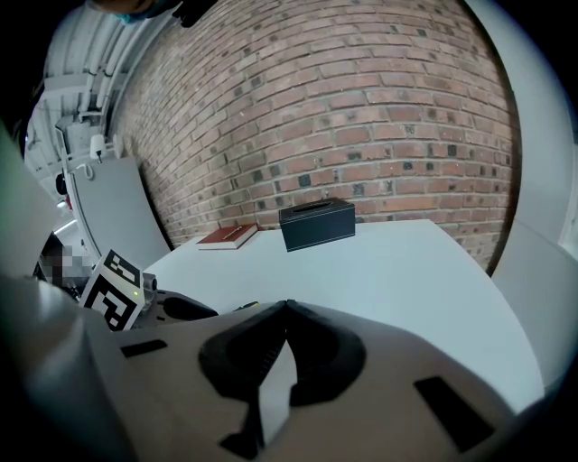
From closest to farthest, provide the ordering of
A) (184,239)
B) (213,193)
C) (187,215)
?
(213,193) < (187,215) < (184,239)

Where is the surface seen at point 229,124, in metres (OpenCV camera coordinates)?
(-0.231, -0.418, 0.423)

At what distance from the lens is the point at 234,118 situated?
1.343 ft

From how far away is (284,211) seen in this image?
1.358 feet

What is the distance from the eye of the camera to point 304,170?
1.428 feet

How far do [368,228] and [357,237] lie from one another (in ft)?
0.22

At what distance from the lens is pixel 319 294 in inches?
8.92

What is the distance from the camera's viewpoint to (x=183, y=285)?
1.093ft

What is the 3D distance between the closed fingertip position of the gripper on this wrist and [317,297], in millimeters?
142

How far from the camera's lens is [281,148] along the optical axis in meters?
0.42

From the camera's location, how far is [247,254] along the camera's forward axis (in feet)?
1.40

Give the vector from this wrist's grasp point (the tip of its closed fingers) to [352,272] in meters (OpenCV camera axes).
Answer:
(0.132, 0.029, 0.144)

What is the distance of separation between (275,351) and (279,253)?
30.4 cm

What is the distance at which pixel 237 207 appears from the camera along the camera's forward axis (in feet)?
1.93

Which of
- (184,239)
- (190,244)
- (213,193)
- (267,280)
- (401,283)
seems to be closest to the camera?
(401,283)

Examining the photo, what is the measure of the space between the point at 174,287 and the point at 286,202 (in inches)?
18.80

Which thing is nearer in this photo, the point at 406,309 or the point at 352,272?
the point at 406,309

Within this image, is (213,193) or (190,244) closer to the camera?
(213,193)

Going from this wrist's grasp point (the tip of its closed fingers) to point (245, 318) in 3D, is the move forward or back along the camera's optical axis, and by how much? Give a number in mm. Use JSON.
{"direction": "back", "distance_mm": 31}

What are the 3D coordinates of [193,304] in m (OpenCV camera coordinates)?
(-0.162, 0.123, 0.187)

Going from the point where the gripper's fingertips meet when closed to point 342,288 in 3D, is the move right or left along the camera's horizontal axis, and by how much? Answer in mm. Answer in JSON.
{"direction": "right", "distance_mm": 102}

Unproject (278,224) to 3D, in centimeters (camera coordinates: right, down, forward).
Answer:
(-4.5, -3.1, 56.0)

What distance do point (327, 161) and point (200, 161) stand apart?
0.56m

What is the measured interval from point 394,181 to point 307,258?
1.209 feet

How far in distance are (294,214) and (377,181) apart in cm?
28.9

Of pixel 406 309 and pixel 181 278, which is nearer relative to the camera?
pixel 406 309

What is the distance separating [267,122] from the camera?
0.39m
